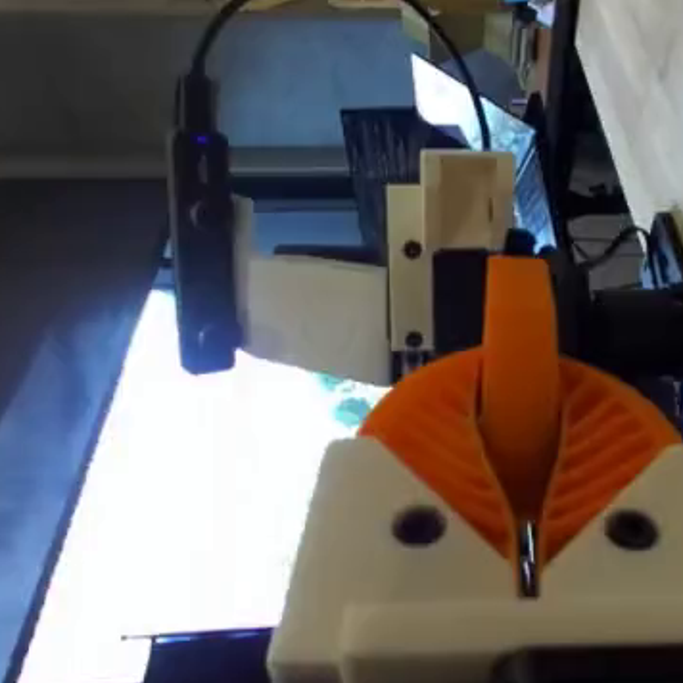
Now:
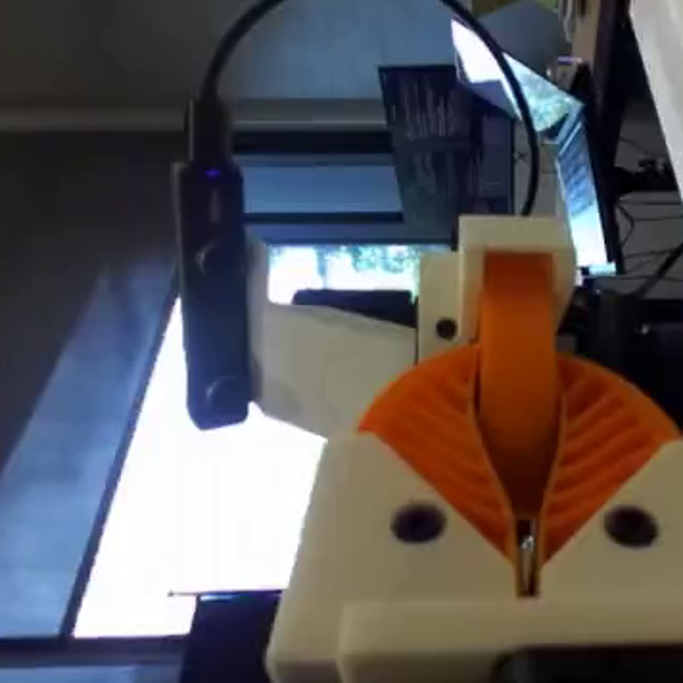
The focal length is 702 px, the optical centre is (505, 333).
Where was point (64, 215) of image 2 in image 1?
[16, 261]
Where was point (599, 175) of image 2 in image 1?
[553, 193]
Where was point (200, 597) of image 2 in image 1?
[155, 640]
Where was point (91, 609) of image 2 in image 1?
[34, 662]
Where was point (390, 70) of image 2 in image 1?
[351, 112]
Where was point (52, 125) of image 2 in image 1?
[6, 171]
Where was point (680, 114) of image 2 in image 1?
[621, 122]
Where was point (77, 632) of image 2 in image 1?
out of view
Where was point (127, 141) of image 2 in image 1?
[83, 186]
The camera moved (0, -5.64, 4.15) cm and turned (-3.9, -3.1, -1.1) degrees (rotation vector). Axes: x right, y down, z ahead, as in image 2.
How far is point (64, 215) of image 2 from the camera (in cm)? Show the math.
Match in image 1: (16, 261)
Lens distortion: small
Without the rotation = (16, 261) rotated by (3.9, 3.1, 1.1) degrees = (68, 207)
Disparity in y = 207 − 215 = -8 px, too small to triangulate
Estimated depth ≈ 379.7 cm
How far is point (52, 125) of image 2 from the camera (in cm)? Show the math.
Match in image 1: (6, 171)
Lens distortion: small
Without the rotation = (6, 171) rotated by (3.9, 3.1, 1.1) degrees = (56, 118)
Disparity in y = 118 − 125 = -7 px, too small to triangulate
Estimated depth ≈ 404.7 cm
